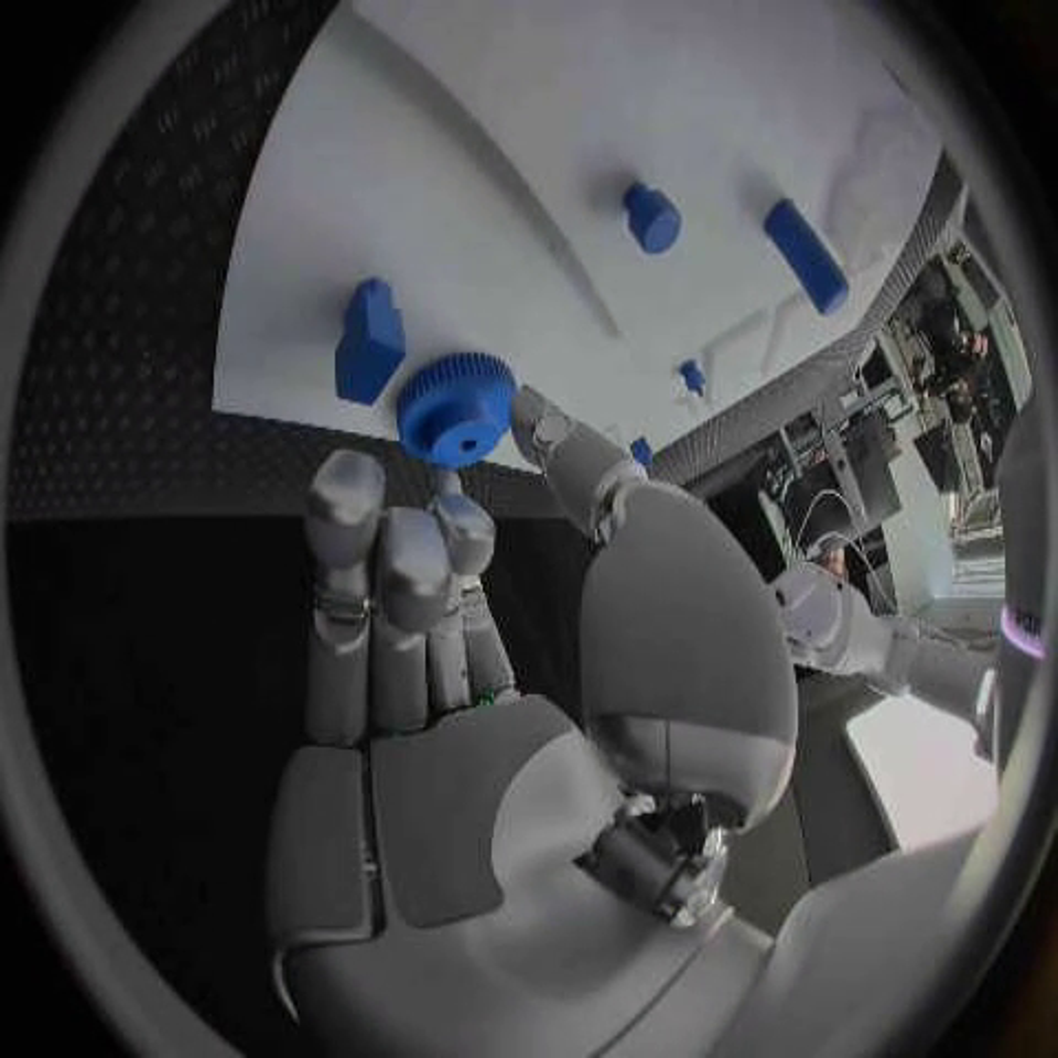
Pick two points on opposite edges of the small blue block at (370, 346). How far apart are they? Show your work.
Physical span ≈ 3.1 cm
Opposite edges: (370, 278), (370, 404)
Span in pixels = 404 - 278 = 126 px
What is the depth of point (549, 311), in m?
0.11
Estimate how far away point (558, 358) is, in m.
0.14
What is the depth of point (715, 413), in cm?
29.1
